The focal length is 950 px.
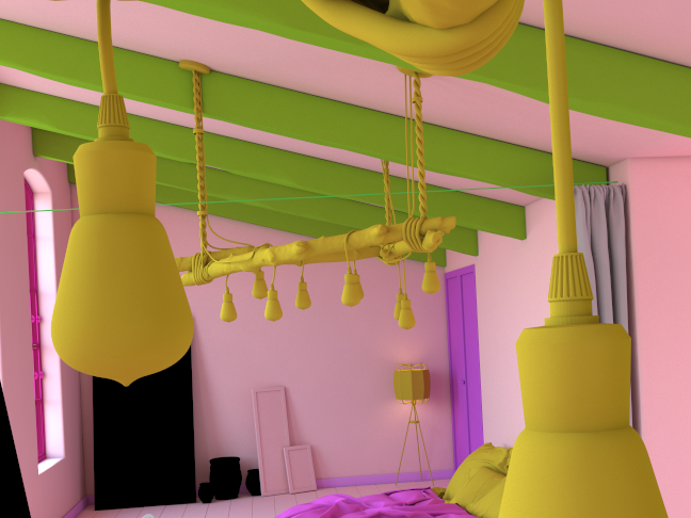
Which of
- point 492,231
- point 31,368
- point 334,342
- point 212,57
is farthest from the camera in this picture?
point 334,342

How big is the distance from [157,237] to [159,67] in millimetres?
5512

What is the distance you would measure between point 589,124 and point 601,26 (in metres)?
1.45

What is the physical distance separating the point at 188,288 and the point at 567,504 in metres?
11.3

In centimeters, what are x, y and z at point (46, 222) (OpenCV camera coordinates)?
(-323, -39, 1042)

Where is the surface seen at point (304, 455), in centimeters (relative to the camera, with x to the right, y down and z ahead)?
(-50, 239, 1140)

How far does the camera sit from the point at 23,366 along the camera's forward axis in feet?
28.7

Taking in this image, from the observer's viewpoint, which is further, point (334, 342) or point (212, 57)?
point (334, 342)

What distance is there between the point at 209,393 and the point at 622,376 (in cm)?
1125

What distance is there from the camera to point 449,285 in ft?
38.2

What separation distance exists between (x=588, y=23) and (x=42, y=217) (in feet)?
25.5

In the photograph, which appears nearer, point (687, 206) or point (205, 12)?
point (205, 12)

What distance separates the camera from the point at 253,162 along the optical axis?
8.01 m

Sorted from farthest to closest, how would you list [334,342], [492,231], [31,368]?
[334,342] → [31,368] → [492,231]

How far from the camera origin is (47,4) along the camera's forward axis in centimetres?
542

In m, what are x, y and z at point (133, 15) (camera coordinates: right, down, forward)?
(-1.14, -1.31, 5.26)

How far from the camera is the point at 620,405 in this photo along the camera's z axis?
18.3 inches

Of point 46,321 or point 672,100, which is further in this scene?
point 46,321

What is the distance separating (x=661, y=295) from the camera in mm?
5827

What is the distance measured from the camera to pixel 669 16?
12.1 feet

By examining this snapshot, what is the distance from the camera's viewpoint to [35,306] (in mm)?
10284

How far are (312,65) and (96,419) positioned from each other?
22.7ft

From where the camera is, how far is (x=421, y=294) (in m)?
11.8
